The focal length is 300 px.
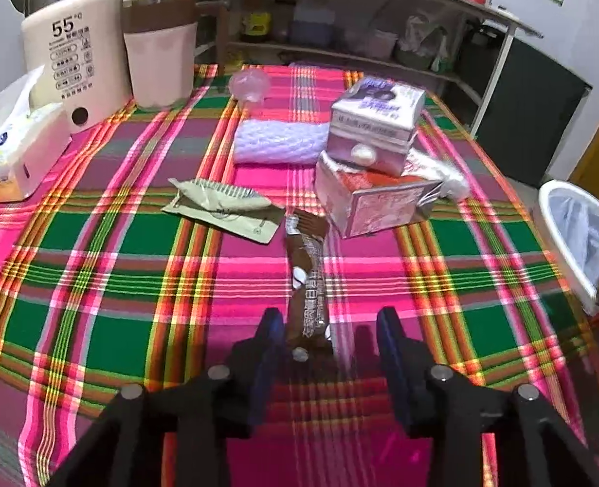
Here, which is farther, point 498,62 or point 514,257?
point 498,62

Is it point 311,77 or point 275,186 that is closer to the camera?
point 275,186

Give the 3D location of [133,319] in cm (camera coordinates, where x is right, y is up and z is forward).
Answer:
(-8.7, -3.9, 13.6)

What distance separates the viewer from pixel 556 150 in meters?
1.050

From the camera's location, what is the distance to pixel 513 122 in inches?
40.44

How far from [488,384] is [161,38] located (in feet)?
1.244

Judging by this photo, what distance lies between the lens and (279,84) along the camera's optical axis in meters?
0.345

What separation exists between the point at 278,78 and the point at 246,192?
0.251m

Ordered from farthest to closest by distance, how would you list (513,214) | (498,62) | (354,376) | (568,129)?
(568,129), (498,62), (513,214), (354,376)

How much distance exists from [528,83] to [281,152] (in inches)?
53.37

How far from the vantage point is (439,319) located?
151 millimetres

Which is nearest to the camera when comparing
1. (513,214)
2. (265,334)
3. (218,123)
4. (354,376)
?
(265,334)

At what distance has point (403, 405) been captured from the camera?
71 mm

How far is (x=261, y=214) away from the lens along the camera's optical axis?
18.7cm

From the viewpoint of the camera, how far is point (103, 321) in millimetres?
132

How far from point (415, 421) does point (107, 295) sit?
0.523ft

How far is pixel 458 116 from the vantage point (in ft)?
3.290

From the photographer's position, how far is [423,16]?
28.63 inches

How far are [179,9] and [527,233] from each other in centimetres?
39.0

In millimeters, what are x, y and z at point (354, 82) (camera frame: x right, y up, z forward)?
(72, 222, 364)

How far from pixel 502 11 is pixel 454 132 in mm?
716

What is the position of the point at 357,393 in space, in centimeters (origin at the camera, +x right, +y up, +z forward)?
(2.5, -6.9, 12.3)

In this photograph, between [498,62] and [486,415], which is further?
[498,62]
